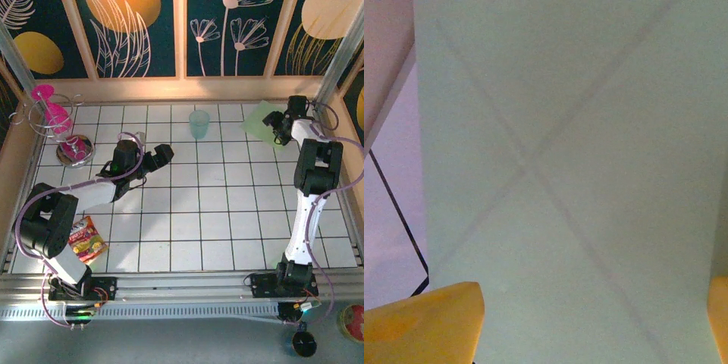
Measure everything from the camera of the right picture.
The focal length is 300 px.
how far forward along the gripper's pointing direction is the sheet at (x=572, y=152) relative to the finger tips 42 mm
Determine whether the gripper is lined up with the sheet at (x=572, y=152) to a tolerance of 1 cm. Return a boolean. false
